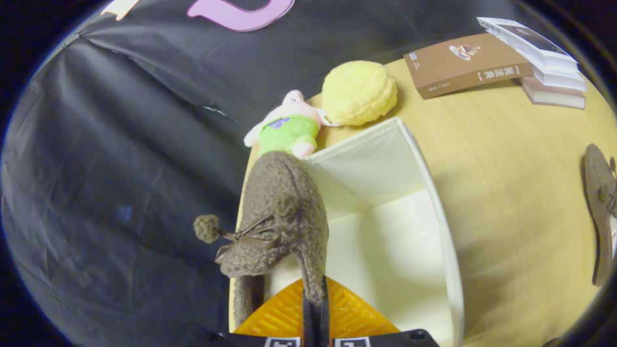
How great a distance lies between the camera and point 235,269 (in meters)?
0.117

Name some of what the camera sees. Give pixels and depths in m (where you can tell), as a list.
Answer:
- pompom bow [208,228]
- wooden table [518,169]
- yellow round cushion [359,92]: 0.355 m
- fuzzy brown shoe [281,215]: 0.128 m
- open white storage box [413,169]: 0.218 m
- green shirt [287,130]: 0.433 m

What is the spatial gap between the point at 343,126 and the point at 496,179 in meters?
0.334

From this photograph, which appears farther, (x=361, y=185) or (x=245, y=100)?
(x=245, y=100)

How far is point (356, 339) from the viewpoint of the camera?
0.058 m

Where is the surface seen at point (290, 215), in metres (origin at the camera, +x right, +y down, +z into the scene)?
(-0.011, 0.029, 0.130)

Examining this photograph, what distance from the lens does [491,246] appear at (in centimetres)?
17.9

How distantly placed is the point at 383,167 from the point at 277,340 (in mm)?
201

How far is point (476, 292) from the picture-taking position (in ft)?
0.521

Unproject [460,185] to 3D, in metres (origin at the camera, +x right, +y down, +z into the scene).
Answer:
(0.212, 0.014, 0.248)

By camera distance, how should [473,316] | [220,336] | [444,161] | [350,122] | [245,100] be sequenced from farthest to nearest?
[245,100] > [350,122] > [444,161] > [473,316] > [220,336]

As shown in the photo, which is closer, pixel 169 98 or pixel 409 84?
pixel 409 84

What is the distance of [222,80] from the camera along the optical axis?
671mm

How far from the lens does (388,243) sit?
0.856 ft

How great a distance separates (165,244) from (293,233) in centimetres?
71.7

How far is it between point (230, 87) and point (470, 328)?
3.080 ft

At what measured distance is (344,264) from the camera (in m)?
0.287

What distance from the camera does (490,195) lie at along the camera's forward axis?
8.32 inches
